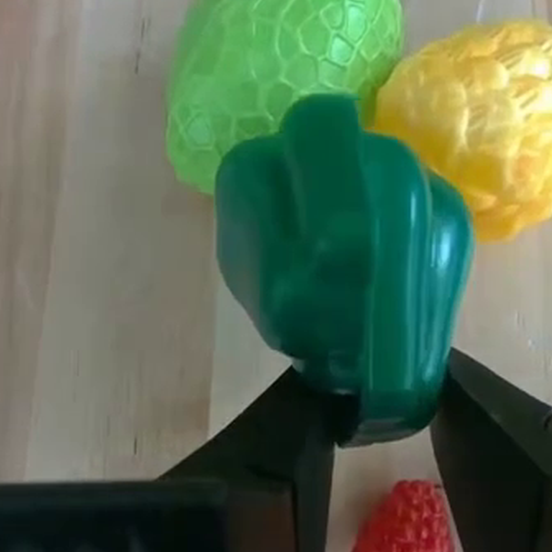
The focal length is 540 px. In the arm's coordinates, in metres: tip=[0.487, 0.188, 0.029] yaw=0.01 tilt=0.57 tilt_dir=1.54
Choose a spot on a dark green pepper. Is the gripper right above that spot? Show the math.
Dark green pepper: pixel (342, 227)
Going straight down, the gripper lands at: (391, 366)
Offset right in the image ~ -0.011 m
Offset up in the image ~ 0.017 m
Image right, in the arm's axes = (cos(yaw), sin(yaw)) = (cos(0.01), sin(0.01)) = (1.000, 0.010)
Image up, in the arm's axes = (-sin(yaw), cos(yaw)) = (-0.010, 1.000)
Move = offset right * image right + offset up * image up = -0.011 * (1.000, 0.010) + 0.017 * (-0.010, 1.000) = (-0.011, 0.017) m
Goal = tip + move = (0.487, 0.188) + (-0.011, 0.017) = (0.476, 0.205) m
Length of the move = sqrt((-0.011)**2 + 0.017**2) = 0.02025 m
Lined up (within 0.02 m)? 0.02025 >= 0.02, so no
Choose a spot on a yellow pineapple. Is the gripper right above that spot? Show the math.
Yellow pineapple: pixel (493, 97)
Going straight down, the gripper lands at: (391, 366)
Offset right in the image ~ 0.020 m
Offset up in the image ~ 0.052 m
Image right, in the arm's axes = (cos(yaw), sin(yaw)) = (cos(0.01), sin(0.01)) = (1.000, 0.010)
Image up, in the arm's axes = (-sin(yaw), cos(yaw)) = (-0.010, 1.000)
Move = offset right * image right + offset up * image up = 0.020 * (1.000, 0.010) + 0.052 * (-0.010, 1.000) = (0.019, 0.052) m
Goal = tip + move = (0.487, 0.188) + (0.019, 0.052) = (0.506, 0.240) m
Length of the move = sqrt(0.019**2 + 0.052**2) = 0.055 m
Lined up (within 0.02 m)? 0.055 >= 0.02, so no
